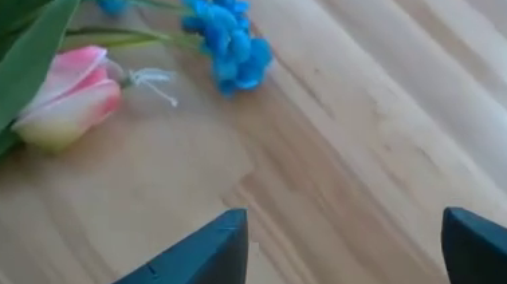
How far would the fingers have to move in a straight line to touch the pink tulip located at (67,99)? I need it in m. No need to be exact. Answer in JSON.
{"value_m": 0.13}
